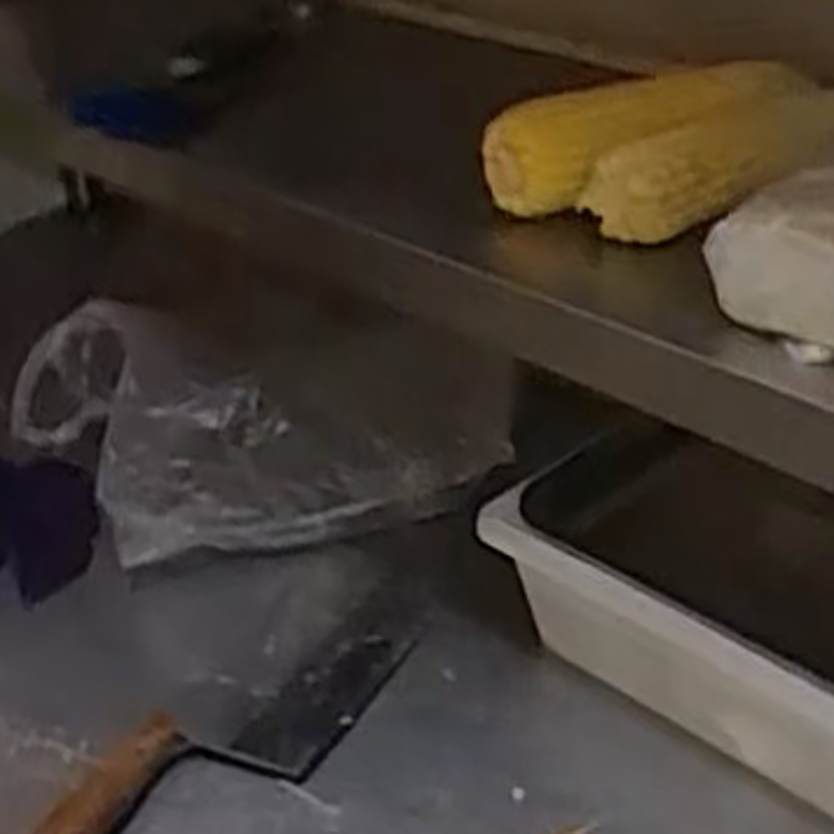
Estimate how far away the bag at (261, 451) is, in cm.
82.9
